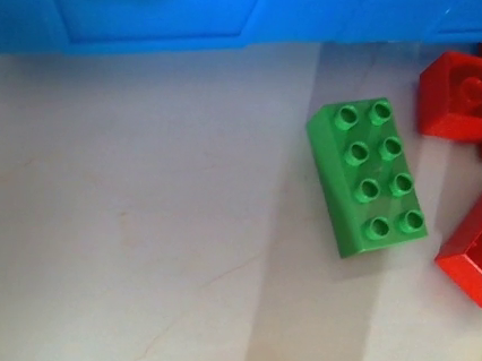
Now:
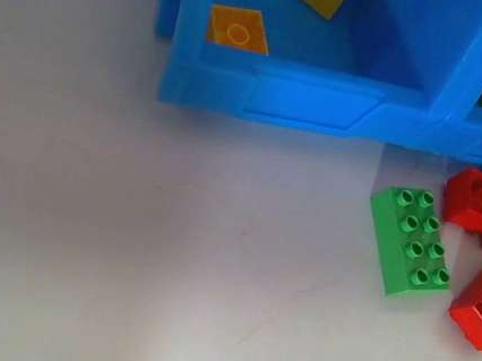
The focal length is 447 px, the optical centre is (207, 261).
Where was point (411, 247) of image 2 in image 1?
[360, 188]
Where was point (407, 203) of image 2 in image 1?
[351, 124]
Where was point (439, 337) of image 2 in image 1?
[425, 299]
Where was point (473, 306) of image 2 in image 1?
[464, 253]
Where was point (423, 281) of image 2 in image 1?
[383, 233]
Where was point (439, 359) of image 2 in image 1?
[427, 329]
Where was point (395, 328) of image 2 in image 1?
[359, 300]
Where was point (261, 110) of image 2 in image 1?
[98, 35]
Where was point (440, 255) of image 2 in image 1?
[408, 190]
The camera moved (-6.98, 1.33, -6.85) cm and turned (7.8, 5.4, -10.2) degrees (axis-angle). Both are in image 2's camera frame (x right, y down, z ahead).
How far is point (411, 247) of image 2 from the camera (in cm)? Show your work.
Match in image 1: (360, 188)
Lens distortion: small
With the camera's turn undone = (360, 188) rotated by (-7.8, -5.4, 10.2) degrees = (318, 274)
Disparity in x = 318 − 411 = -93 px
Pixels from centre = 318 − 207 = 111 px
Depth = (focal length × move right − pixels from centre × move ahead) ÷ disparity = (447 × (-6.98) − 111 × (-6.85)) ÷ (-93) = (-3120.06 − (-760.35)) ÷ (-93) = -2359.71 ÷ (-93) = 25.4 cm
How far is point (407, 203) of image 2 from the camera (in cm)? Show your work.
Match in image 1: (351, 124)
Lens distortion: small
With the camera's turn undone = (351, 124) rotated by (-7.8, -5.4, 10.2) degrees = (318, 213)
Disparity in x = 318 − 407 = -89 px
Pixels from centre = 318 − 207 = 111 px
Depth = (focal length × move right − pixels from centre × move ahead) ÷ disparity = (447 × (-6.98) − 111 × (-6.85)) ÷ (-89) = (-3120.06 − (-760.35)) ÷ (-89) = -2359.71 ÷ (-89) = 26.5 cm
